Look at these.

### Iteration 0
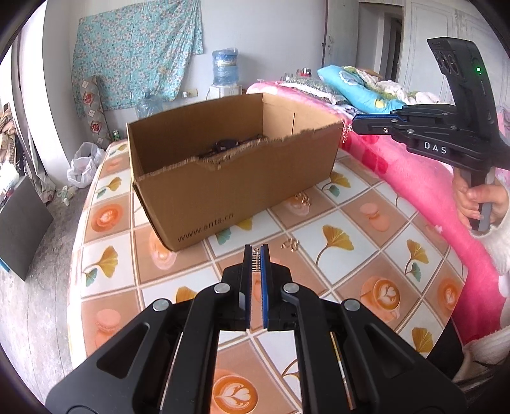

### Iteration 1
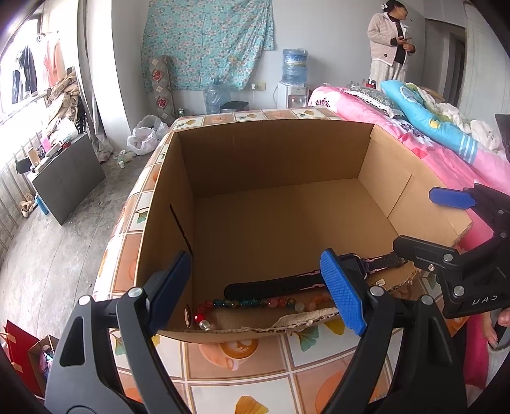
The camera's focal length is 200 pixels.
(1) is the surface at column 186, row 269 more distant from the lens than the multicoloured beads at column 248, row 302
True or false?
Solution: False
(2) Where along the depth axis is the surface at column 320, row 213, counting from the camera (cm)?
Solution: Around 29 centimeters
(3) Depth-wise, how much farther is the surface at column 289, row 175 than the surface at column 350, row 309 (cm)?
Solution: Around 25 centimeters
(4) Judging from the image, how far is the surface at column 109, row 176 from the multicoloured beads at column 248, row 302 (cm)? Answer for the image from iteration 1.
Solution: Around 162 centimeters
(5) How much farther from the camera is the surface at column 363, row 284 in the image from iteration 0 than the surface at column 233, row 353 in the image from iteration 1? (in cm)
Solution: 5 centimeters
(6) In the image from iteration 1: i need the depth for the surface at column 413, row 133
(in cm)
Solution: Around 49 centimeters
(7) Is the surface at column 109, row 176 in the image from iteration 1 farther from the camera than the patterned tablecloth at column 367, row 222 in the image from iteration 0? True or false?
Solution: True
